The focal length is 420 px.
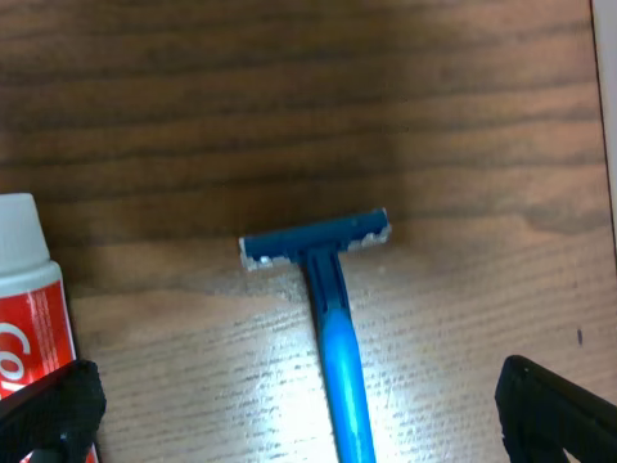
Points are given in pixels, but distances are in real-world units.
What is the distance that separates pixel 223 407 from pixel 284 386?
0.02 m

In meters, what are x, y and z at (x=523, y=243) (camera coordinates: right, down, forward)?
(0.069, 0.004, 0.136)

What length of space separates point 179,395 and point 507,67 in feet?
0.46

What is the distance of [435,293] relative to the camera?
134 millimetres

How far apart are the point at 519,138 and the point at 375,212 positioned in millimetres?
51

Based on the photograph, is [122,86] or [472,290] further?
[472,290]

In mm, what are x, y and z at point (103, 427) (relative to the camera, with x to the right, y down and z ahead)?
(-64, 61, 126)

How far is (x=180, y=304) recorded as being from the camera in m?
0.12

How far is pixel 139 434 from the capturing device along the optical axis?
128mm

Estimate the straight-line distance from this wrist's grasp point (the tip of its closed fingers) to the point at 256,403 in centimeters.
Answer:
4.3

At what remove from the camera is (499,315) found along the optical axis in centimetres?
13.9

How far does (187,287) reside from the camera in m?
0.12

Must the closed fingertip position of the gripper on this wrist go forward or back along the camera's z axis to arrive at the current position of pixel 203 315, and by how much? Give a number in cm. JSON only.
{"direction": "forward", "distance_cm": 3.0}

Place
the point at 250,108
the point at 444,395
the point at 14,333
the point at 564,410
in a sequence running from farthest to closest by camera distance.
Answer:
the point at 444,395 > the point at 250,108 > the point at 14,333 > the point at 564,410

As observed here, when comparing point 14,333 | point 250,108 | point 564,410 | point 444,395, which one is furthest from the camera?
point 444,395

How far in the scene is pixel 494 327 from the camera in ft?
0.46

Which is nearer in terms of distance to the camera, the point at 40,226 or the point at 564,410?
the point at 564,410

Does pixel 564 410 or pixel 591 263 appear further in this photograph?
pixel 591 263

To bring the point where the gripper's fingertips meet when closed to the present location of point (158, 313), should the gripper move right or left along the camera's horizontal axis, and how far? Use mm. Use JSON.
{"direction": "left", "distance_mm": 40}

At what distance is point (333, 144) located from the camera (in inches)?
4.83

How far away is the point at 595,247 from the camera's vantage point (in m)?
0.14

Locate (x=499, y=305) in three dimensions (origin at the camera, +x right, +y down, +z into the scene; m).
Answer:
(0.062, 0.024, 0.138)

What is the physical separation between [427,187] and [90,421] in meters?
0.11

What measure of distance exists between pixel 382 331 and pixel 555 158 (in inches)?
3.02

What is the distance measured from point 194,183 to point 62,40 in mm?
51

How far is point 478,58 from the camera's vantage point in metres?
0.12

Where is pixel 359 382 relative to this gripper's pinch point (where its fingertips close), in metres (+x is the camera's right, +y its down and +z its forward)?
(0.020, 0.011, 0.029)
